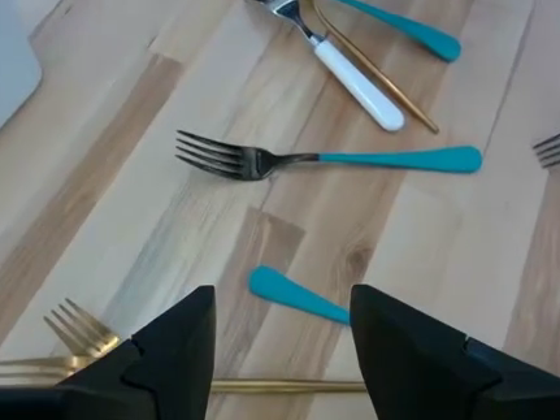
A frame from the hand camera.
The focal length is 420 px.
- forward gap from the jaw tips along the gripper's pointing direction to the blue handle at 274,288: 13.0 cm
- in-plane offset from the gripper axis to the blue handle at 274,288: 0.7 cm to the right, 6.3 cm down
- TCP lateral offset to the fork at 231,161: 2.0 cm to the left
